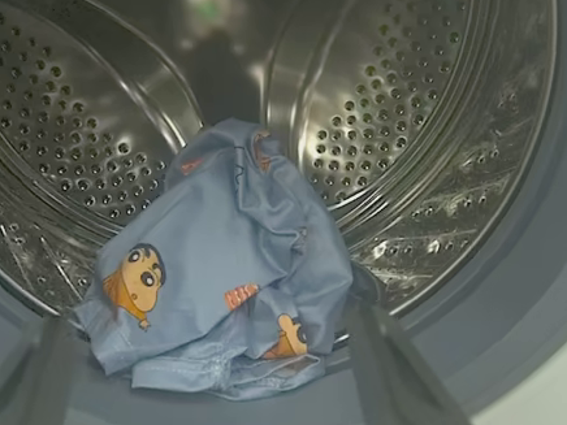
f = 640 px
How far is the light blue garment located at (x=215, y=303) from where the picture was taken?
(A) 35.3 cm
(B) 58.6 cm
A

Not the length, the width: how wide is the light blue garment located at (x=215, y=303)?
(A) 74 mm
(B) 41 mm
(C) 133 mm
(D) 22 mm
C

